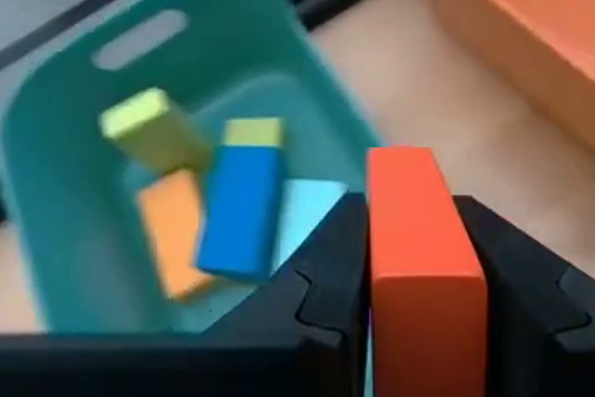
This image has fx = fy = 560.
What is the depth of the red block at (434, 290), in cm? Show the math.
Physical size: about 1.5 cm
Edges: (370, 292), (486, 289)
Size in the image = sqrt((486 - 370)^2 + (292 - 289)^2) = 116 px
Distance = focal length * physical size / size in the image = 560 * 1.5 / 116 = 7.2 cm
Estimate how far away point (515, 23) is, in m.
0.22
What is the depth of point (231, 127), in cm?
29.3
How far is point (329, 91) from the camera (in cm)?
27.2
